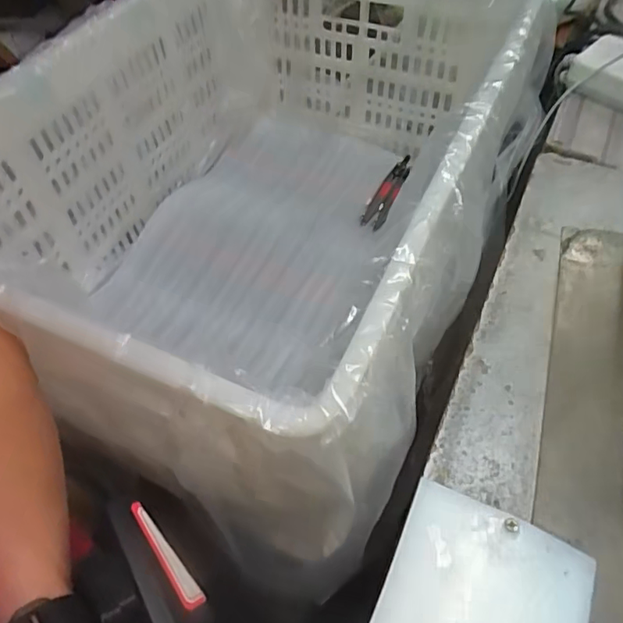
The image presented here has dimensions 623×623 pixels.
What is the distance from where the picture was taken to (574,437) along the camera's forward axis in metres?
0.311

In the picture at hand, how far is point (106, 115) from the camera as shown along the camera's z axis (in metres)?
0.482

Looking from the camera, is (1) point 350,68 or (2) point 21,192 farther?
(1) point 350,68

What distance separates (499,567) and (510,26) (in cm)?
40.3

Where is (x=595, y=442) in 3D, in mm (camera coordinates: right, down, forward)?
(164, 76, 308)

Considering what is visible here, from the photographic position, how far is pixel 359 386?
0.236 m

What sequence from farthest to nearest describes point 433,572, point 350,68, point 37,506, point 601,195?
point 350,68
point 601,195
point 433,572
point 37,506

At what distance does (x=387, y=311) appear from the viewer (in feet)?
0.837

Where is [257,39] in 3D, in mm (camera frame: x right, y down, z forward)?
(-58, -293, 573)

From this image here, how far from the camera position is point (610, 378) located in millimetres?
333

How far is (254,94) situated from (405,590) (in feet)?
1.824

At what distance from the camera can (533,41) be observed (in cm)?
42.2

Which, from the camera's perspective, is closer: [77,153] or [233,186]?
[77,153]

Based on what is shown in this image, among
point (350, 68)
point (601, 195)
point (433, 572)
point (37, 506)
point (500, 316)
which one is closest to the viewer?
point (37, 506)

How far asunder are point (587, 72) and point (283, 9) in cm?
32.0

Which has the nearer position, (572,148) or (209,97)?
(572,148)

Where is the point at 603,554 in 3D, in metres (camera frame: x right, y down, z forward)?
(0.150, 0.125, 0.273)

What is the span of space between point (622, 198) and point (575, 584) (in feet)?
1.012

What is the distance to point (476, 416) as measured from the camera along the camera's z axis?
12.81 inches

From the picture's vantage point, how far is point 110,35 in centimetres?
48.3

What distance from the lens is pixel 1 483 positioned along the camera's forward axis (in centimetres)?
23.0

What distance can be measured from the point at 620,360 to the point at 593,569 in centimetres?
13.6

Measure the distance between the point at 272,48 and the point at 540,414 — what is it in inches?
20.85
